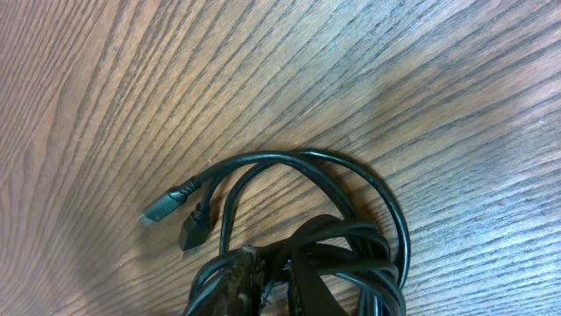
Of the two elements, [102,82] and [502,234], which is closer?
[502,234]

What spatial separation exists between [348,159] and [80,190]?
20.6cm

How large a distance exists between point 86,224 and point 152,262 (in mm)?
70

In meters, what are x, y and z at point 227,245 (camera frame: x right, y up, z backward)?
(-0.031, -0.054, -0.175)

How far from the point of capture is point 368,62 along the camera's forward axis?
11.9cm

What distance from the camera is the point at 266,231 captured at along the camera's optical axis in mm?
163

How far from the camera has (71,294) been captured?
268 millimetres

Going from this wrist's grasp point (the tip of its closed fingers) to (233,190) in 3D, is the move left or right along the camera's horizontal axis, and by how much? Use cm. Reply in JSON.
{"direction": "left", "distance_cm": 2.5}

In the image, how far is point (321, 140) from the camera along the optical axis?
0.136 meters

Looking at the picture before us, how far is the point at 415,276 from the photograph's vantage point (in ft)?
0.449

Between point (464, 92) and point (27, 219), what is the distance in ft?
1.149

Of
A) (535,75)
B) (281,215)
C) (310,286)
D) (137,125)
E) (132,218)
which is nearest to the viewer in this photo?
(310,286)

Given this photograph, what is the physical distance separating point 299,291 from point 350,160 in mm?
79

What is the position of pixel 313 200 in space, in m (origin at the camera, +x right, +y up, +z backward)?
(0.018, -0.022, -0.146)

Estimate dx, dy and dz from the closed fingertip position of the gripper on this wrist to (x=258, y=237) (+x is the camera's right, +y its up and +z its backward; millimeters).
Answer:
(-11, -12, -71)

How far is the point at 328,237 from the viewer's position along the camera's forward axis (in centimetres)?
12.4

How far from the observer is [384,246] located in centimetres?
12.5

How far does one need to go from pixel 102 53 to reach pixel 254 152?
0.383 feet

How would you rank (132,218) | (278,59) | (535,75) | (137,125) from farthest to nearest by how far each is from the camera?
1. (132,218)
2. (137,125)
3. (278,59)
4. (535,75)

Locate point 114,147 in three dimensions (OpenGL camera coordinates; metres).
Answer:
(-0.111, 0.007, -0.191)

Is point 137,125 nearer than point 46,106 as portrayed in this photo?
Yes

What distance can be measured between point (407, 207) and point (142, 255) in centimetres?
18.7

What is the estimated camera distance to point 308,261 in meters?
0.081

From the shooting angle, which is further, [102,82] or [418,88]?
[102,82]

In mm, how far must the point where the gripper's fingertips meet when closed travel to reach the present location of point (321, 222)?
50

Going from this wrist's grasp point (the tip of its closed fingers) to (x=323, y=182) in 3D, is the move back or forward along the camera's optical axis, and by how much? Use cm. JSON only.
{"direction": "forward", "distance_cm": 4.1}

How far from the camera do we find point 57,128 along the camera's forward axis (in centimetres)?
20.9
